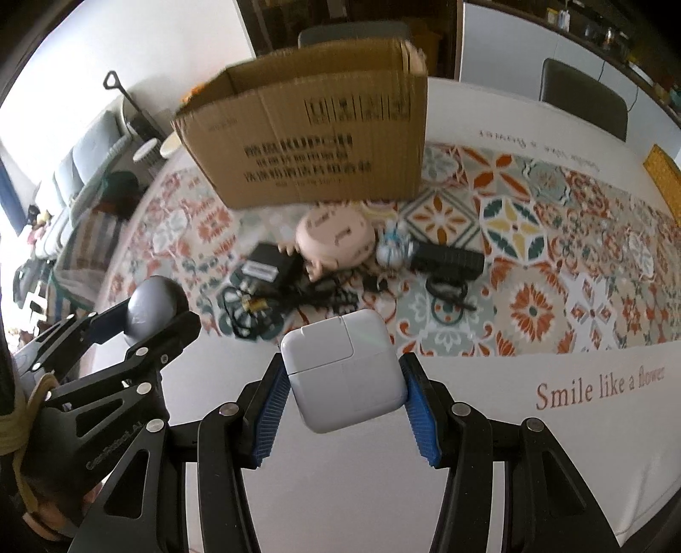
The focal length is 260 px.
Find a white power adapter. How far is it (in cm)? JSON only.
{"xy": [346, 379], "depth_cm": 9.6}
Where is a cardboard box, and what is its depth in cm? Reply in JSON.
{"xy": [330, 120], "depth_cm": 17.9}
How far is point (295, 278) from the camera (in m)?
0.226
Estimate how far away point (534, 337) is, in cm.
19.4
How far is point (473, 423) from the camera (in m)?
0.067
